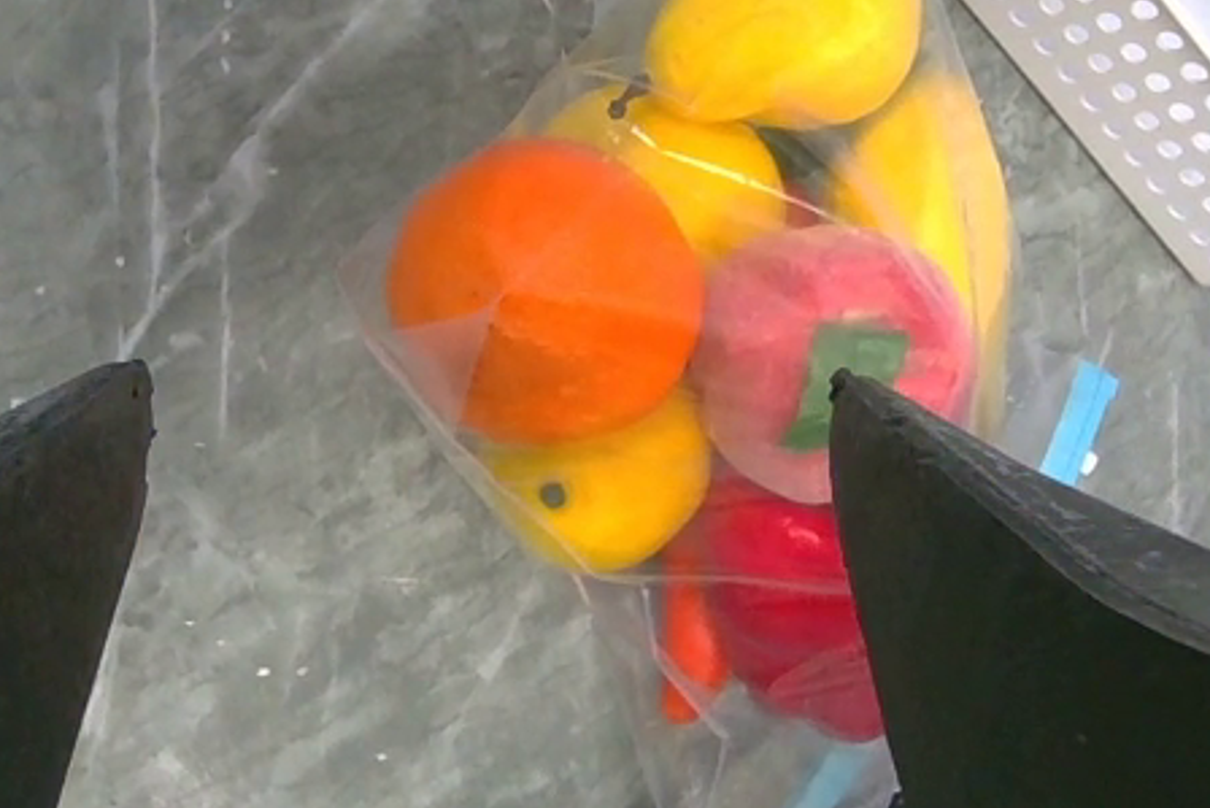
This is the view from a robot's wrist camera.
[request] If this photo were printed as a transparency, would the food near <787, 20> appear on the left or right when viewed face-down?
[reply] Left.
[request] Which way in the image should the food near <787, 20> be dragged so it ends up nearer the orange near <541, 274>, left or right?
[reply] Left.
